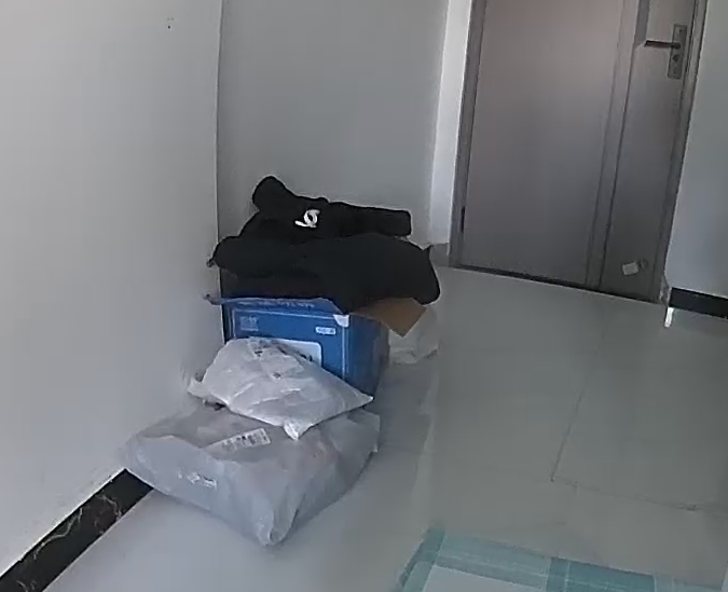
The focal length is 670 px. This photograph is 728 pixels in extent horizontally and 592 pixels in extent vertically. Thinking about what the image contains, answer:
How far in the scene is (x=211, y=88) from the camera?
4.160ft

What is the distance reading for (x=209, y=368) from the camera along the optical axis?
1311mm

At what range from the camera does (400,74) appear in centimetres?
217.6

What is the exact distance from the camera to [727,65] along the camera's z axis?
207.8 centimetres

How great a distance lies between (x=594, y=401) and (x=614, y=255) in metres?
1.053

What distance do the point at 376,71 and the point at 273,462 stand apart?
4.406 ft

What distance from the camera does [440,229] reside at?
2.698m

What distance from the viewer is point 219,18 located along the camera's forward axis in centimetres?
123.5

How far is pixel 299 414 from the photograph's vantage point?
120.5cm

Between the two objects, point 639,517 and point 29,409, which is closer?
point 29,409

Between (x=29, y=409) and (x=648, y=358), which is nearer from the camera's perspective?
(x=29, y=409)

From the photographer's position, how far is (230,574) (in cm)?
99.1

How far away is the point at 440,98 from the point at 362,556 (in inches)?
76.69

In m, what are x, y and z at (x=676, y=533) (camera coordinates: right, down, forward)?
(0.567, 0.418, 1.058)

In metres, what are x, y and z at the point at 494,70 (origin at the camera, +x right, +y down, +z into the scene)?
(0.456, -0.901, 2.483)

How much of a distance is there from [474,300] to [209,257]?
119.4 cm

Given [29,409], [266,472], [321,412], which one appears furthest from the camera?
[321,412]

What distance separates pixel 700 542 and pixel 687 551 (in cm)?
4.3

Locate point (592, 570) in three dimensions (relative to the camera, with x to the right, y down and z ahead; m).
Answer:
(0.150, 0.180, 0.394)

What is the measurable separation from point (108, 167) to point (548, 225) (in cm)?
187.6

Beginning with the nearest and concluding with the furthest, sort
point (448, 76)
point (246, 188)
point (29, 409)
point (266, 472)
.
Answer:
1. point (29, 409)
2. point (266, 472)
3. point (246, 188)
4. point (448, 76)

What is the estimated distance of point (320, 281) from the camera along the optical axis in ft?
4.228
